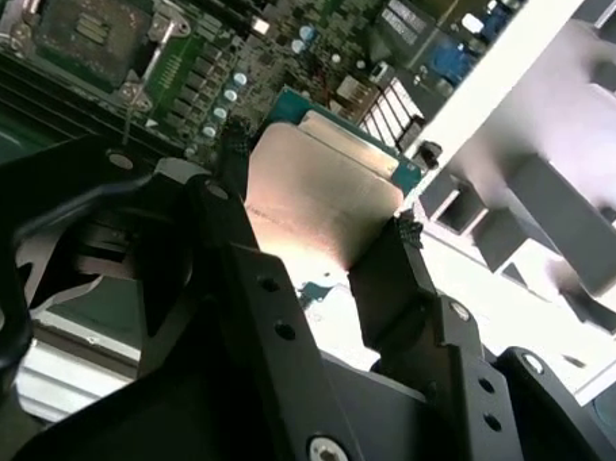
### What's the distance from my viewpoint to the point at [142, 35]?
32.1 cm.

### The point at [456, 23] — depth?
22.6 cm.

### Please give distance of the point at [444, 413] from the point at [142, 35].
30.3 cm.

